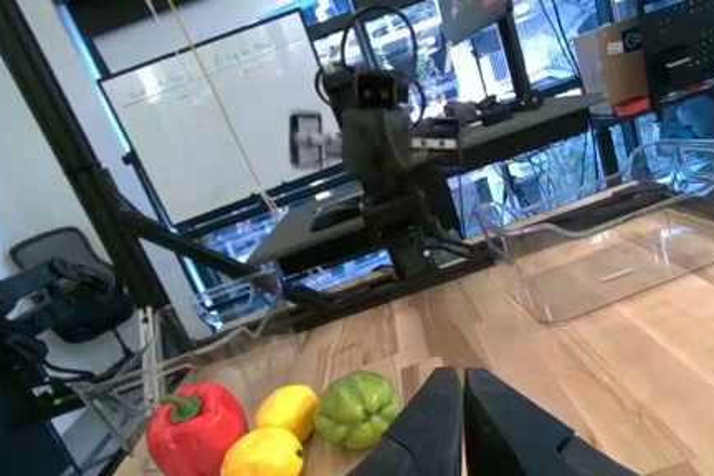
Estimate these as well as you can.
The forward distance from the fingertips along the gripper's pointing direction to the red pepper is 27.4 cm.
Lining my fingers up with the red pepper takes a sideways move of 18.9 cm left.
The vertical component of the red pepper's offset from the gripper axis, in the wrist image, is 19.4 cm down.
